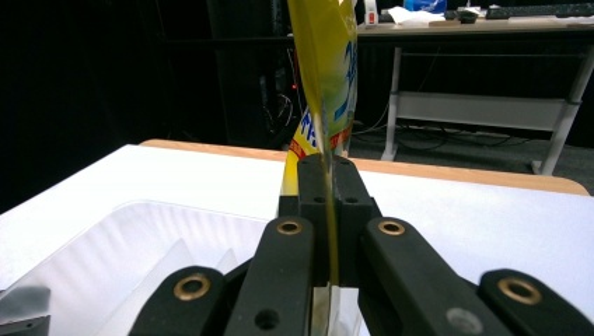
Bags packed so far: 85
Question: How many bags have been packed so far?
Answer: 85 bags

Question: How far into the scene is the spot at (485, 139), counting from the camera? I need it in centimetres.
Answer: 184

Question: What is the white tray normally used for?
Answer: holding or sorting items

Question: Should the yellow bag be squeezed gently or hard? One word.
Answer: gently

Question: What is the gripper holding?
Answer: a yellow plastic bag

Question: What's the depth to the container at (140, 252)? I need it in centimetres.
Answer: 29

